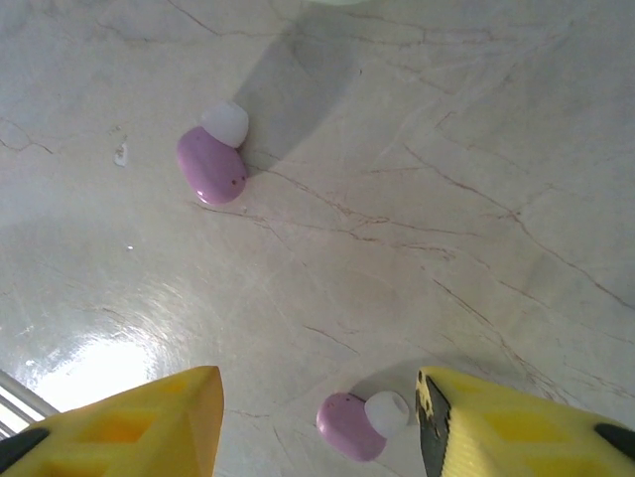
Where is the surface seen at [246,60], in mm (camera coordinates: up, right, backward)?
(46, -17, -100)

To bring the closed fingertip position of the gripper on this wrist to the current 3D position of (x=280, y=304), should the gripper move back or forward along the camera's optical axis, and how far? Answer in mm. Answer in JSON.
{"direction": "forward", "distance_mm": 29}

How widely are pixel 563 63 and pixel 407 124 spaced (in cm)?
3.1

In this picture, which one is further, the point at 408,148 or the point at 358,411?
the point at 358,411

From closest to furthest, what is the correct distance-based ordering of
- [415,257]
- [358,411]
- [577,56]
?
1. [577,56]
2. [415,257]
3. [358,411]

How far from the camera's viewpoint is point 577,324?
0.285 feet

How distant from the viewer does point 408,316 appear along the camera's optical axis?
104mm

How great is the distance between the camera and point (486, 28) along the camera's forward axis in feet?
0.249

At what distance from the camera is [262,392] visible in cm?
13.9

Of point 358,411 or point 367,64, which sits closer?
point 367,64

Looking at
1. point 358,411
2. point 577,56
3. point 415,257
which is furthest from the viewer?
point 358,411

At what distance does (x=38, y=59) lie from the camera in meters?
0.132

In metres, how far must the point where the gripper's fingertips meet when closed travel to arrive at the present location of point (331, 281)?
0.030

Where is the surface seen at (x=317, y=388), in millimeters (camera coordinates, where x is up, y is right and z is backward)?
(-48, 1, -127)

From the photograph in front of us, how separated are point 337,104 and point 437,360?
7.1 centimetres

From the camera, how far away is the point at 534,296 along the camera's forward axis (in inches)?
3.50

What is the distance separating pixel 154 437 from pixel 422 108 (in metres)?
0.081

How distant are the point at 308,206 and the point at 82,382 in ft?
0.544

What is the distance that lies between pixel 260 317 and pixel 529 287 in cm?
7.9

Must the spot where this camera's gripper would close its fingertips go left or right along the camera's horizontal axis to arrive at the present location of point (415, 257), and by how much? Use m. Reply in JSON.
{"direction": "right", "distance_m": 0.024}

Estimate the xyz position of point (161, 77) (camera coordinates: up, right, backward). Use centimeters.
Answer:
(4.7, -4.4, -11.3)

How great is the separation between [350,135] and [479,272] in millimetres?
45

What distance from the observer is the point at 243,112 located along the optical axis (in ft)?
0.338

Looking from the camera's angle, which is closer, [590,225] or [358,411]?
[590,225]

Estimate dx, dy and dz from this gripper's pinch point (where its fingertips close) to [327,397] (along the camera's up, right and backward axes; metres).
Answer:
(-0.016, 0.003, -0.033)

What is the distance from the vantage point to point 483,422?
6.5 centimetres

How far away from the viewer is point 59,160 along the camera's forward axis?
145 millimetres
